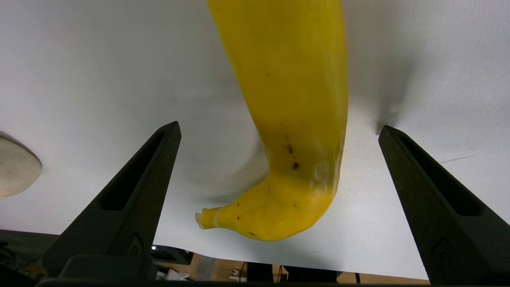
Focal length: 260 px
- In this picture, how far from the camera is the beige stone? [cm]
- 18.9 centimetres.
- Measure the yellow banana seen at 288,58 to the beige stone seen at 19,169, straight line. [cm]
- 22.1 centimetres.
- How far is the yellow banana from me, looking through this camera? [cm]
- 7.4 centimetres.
